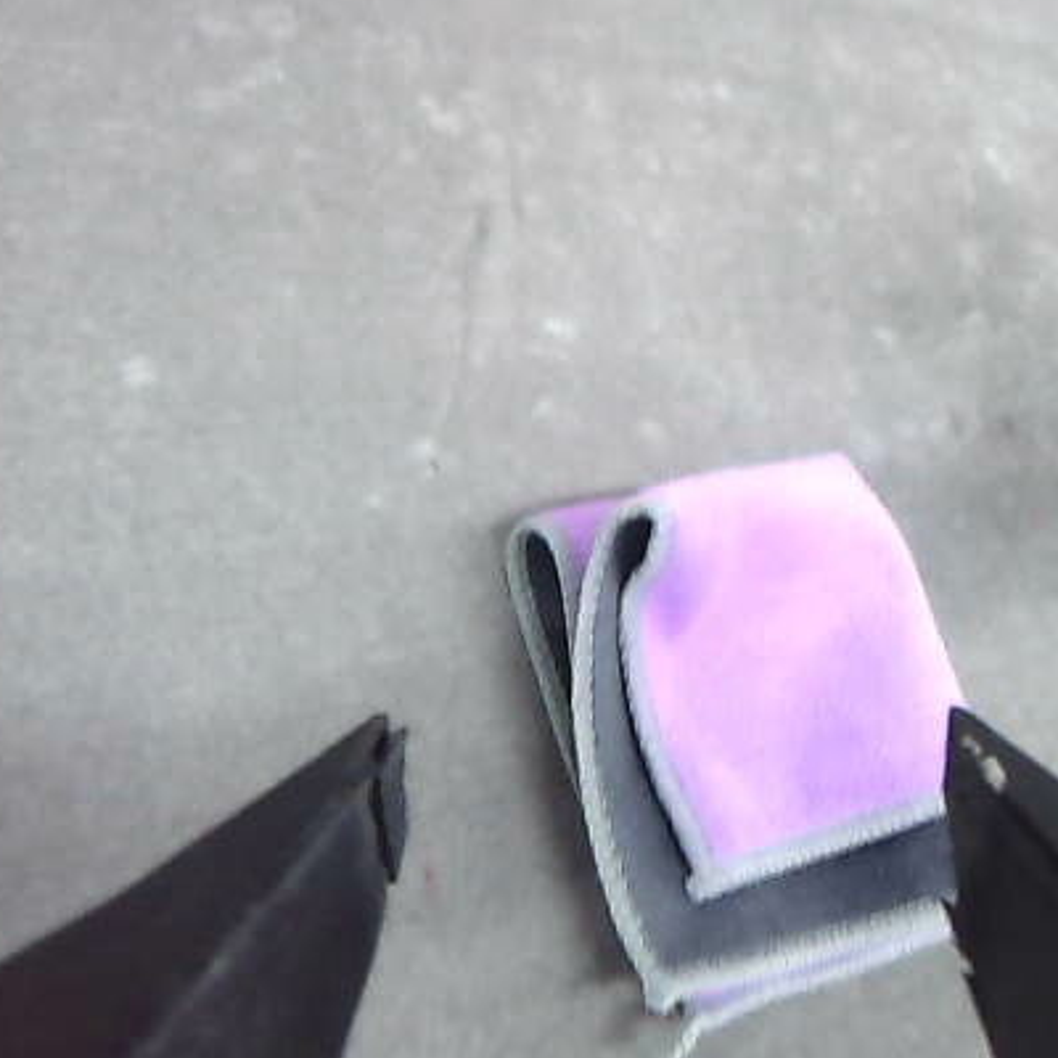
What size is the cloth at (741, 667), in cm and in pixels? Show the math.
True size ≈ 13.7 cm
Endpoints: (681, 479), (842, 977)
Size in pixels = √((842 - 681)² + (977 - 479)²) = 523 px
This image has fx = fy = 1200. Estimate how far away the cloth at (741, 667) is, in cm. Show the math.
Depth = focal length × true size / size in pixels = 1200 × 13.7 / 523 = 31.4 cm
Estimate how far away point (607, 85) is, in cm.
45.7
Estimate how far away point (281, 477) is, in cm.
32.4
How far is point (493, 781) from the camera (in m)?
0.30
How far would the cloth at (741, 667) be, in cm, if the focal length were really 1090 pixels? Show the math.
Depth = focal length × true size / size in pixels = 1090 × 13.7 / 523 = 28.6 cm
